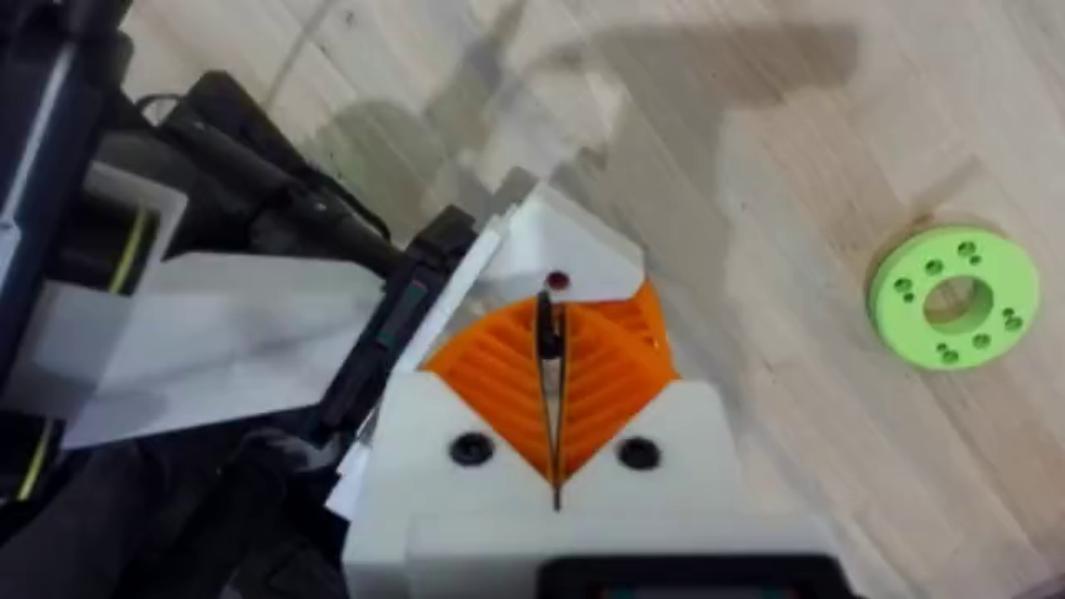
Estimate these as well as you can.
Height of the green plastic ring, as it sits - 2.2 centimeters.
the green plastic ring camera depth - 35.9 centimeters.
